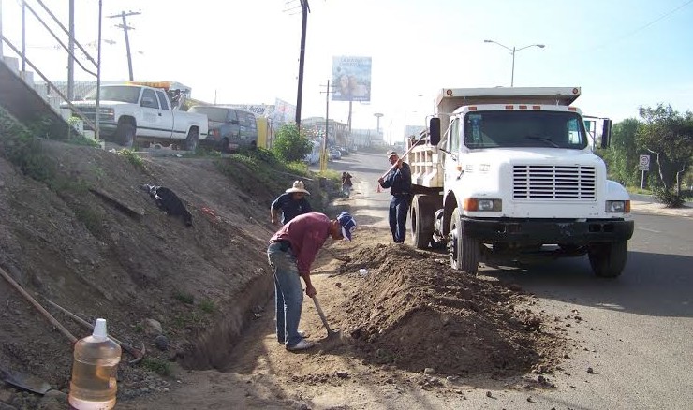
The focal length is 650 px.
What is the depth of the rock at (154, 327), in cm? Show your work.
Opposite edges: (142, 327), (162, 327)
Physical size: about 18.9 cm
Size in the image = 162 - 142 = 20 px
Depth = focal length * physical size / size in the image = 650 * 18.9 / 20 = 614.2 cm
